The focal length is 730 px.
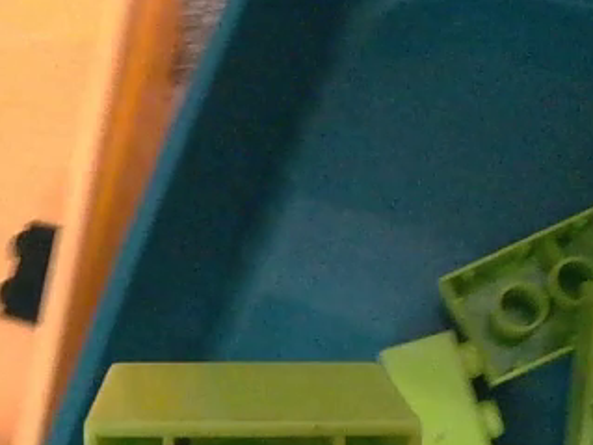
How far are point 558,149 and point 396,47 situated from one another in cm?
6.1

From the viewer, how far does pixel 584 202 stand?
0.223 meters

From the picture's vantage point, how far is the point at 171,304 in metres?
0.194

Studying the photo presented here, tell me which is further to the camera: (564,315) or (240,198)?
(240,198)

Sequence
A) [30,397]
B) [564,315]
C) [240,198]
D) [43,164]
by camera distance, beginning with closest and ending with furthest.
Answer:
[30,397], [564,315], [240,198], [43,164]

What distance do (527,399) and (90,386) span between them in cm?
12.2

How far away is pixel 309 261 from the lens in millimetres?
232

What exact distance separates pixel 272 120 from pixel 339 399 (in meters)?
0.154

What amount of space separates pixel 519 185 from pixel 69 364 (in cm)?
14.2

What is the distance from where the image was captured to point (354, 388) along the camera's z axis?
81 millimetres

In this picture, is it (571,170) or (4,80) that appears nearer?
(571,170)

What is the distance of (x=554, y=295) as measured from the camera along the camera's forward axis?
19.4 centimetres

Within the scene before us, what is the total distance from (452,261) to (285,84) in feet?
0.241

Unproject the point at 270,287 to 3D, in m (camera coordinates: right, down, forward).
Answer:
(-0.008, 0.021, 0.231)

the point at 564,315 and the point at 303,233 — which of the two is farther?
the point at 303,233

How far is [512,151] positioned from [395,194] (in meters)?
0.038

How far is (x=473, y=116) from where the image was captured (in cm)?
23.7

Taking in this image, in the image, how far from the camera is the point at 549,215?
224 millimetres

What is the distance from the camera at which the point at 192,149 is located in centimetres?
18.4

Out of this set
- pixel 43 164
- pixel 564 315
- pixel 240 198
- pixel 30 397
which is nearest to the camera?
pixel 30 397

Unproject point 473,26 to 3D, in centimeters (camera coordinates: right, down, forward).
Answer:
(5.6, -6.2, 24.5)

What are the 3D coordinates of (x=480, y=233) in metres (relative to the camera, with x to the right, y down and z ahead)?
(0.055, 0.004, 0.226)

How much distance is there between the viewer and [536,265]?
0.660ft
